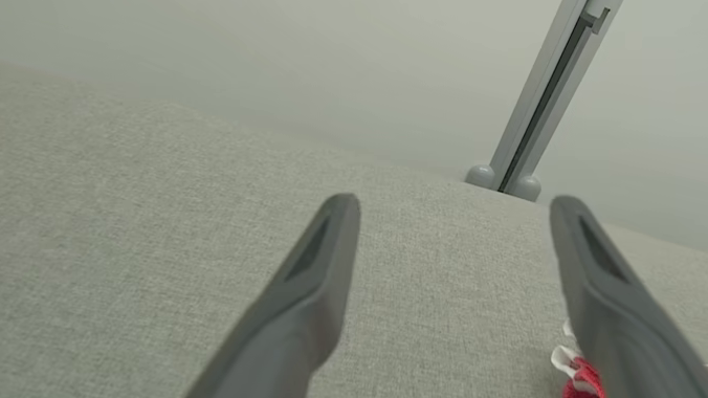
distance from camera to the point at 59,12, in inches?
27.3 in
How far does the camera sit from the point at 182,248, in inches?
11.7 in
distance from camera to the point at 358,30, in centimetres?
64.7 cm
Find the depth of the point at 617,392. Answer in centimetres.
6.7 cm
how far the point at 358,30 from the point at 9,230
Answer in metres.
0.460 m
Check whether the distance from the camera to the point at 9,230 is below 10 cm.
No
